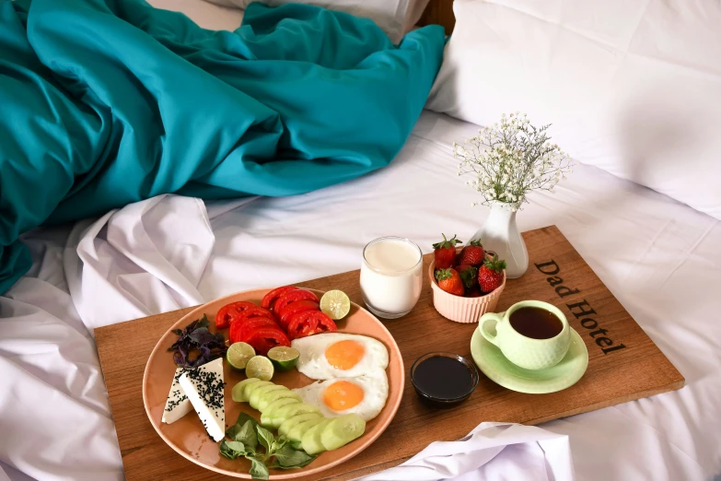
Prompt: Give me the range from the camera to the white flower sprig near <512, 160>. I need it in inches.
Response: 49.1 in

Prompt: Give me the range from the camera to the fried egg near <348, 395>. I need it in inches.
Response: 45.5 in

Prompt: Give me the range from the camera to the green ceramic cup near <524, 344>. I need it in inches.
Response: 45.9 in

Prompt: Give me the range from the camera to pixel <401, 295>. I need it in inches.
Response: 49.7 in

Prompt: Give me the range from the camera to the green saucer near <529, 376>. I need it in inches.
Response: 47.3 in

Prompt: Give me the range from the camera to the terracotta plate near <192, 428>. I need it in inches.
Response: 44.7 in

